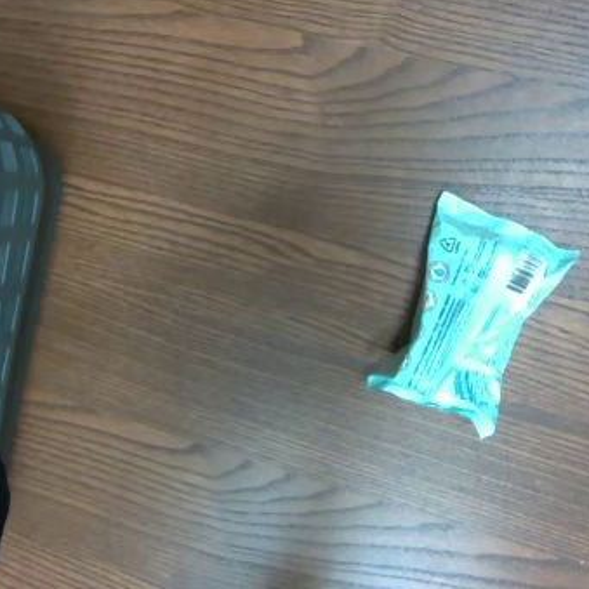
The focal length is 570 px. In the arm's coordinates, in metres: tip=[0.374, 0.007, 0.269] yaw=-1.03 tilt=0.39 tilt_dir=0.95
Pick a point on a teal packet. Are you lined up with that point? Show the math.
Teal packet: at (496, 266)
Spot straight below the gripper: (360, 290)
Error right in the image ≈ 0.080 m
Error up in the image ≈ 0.020 m
Image right, in the arm's axes = (cos(yaw), sin(yaw)) = (cos(-1.03), sin(-1.03)) = (0.515, -0.857)
Image up, in the arm's axes = (-sin(yaw), cos(yaw)) = (0.857, 0.515)
Move = error right · image right + error up · image up = 0.080 · (0.515, -0.857) + 0.020 · (0.857, 0.515) = (0.058, -0.058) m
New position = tip + move = (0.374, 0.007) + (0.058, -0.058) = (0.432, -0.051) m
Distance to move = √(0.058² + (-0.058)²) = 0.082 m
Lined up (within 0.02 m)? 0.082 ≥ 0.02, so no
